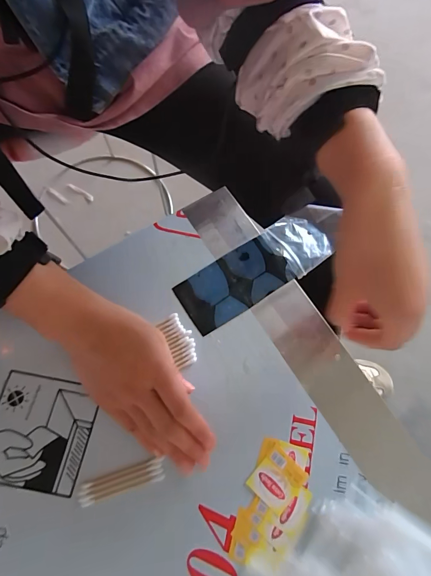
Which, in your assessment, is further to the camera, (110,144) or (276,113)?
(110,144)

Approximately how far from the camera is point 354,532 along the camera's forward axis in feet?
0.894

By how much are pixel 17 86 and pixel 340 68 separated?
0.962 feet

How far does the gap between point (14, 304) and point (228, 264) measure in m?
0.199

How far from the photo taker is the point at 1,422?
11.53 inches

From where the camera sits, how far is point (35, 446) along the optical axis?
289 millimetres

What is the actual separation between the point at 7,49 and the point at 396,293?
1.254 ft

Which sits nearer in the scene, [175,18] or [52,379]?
[52,379]

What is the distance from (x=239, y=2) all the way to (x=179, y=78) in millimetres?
142

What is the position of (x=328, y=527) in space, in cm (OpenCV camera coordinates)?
(9.5, 20.2, 27.6)

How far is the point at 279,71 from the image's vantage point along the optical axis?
23.4cm

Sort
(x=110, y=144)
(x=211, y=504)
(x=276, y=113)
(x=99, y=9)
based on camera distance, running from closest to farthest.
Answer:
(x=276, y=113) → (x=211, y=504) → (x=99, y=9) → (x=110, y=144)

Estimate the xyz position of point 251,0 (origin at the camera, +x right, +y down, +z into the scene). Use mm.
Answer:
(25, -200, 227)

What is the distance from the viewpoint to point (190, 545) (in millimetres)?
275

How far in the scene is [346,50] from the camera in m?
0.219

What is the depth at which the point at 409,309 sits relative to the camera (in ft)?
0.752

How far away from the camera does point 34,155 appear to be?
41.6 cm

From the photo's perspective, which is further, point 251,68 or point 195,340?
point 195,340

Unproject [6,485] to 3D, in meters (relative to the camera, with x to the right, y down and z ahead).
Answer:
(-0.179, 0.168, 0.279)

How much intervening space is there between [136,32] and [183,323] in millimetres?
297

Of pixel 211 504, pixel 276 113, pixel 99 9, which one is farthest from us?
pixel 99 9

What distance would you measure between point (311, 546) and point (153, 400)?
0.180 meters

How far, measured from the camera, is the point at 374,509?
27.8 cm
